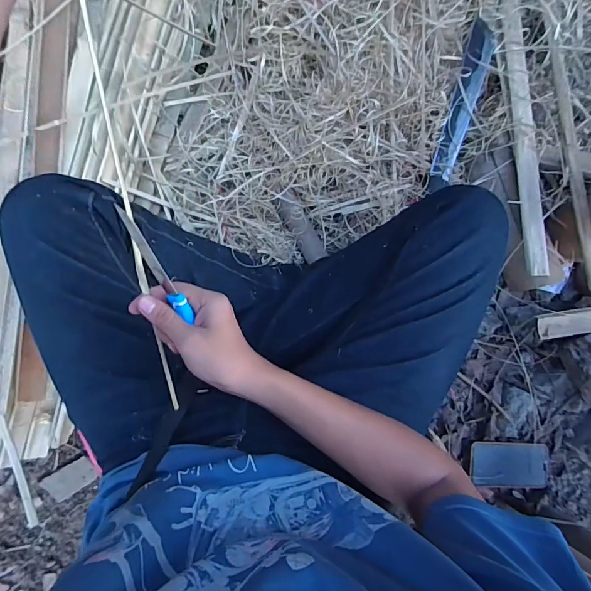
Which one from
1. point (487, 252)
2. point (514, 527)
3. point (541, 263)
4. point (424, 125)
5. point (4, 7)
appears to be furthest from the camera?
point (424, 125)

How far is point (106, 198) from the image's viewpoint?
0.51 metres

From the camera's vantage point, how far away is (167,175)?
24.96 inches

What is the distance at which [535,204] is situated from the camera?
59.8cm

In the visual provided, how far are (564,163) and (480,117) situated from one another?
0.489ft

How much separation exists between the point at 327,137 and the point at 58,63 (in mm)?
403

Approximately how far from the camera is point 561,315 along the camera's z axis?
2.138 feet

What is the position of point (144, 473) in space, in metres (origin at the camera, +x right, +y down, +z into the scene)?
(-0.160, 0.188, 0.420)

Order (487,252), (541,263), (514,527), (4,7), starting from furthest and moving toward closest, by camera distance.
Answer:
(541,263) → (487,252) → (514,527) → (4,7)

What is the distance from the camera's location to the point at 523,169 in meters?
0.61

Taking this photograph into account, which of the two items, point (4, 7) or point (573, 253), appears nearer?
point (4, 7)

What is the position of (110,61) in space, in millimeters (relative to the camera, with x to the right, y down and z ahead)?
(-276, -347, 589)

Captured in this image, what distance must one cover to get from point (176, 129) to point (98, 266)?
0.955 feet

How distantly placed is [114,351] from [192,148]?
14.28 inches

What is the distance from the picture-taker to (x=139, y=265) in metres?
0.35

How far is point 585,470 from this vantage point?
74.3cm

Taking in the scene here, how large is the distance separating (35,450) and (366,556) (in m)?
0.55

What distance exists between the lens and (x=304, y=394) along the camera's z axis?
1.241 ft

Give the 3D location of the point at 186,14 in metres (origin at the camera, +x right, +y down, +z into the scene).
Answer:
(-0.170, -0.439, 0.620)

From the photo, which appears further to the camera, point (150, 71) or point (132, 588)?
point (150, 71)

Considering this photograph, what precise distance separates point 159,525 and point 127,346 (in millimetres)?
211

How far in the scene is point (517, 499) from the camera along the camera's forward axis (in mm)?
715

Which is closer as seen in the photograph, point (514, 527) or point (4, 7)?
point (4, 7)
